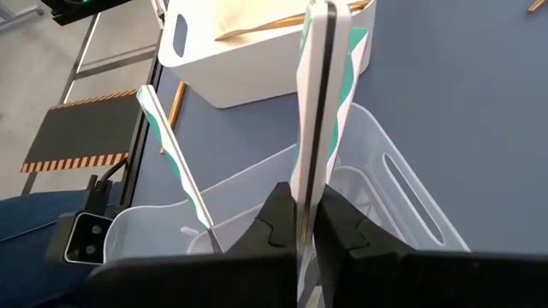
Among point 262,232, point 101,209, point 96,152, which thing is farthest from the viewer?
point 96,152

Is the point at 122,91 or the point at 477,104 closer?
the point at 477,104

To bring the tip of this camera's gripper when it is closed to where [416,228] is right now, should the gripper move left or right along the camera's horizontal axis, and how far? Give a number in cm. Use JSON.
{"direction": "right", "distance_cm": 9.6}

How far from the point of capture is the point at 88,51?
2.082 m

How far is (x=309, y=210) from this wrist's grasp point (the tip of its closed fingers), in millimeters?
23

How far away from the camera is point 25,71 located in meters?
2.233

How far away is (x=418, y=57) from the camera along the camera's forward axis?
264 millimetres

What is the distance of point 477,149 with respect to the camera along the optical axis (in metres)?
0.214

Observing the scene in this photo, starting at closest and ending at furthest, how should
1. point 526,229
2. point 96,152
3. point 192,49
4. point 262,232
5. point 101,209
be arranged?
point 262,232 < point 526,229 < point 101,209 < point 192,49 < point 96,152

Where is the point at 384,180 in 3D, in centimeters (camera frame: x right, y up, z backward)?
(9.1, -2.1, -22.6)

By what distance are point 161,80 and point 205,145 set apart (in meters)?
0.137

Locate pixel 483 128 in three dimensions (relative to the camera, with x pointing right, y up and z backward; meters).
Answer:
(0.167, 0.021, -0.218)

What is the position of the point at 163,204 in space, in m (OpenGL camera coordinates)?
(-0.113, -0.051, -0.286)

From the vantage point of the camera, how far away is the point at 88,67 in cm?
198.9

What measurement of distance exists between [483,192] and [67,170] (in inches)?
74.51

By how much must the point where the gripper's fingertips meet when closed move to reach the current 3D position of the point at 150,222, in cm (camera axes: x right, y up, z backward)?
(-10.1, -3.1, -9.4)

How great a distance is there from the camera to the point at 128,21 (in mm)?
2094

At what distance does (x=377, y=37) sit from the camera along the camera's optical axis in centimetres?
28.9

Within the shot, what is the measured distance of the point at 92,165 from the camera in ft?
4.954

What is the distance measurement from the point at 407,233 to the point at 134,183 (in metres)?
0.278

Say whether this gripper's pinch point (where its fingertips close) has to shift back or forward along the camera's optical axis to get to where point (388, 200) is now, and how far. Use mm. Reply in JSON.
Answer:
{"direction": "forward", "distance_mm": 110}

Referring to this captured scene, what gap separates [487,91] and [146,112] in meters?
0.276

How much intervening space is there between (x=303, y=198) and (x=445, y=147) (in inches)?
7.42

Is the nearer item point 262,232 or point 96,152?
point 262,232

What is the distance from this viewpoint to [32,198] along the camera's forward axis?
513 millimetres

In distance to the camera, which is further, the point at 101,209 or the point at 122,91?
the point at 122,91
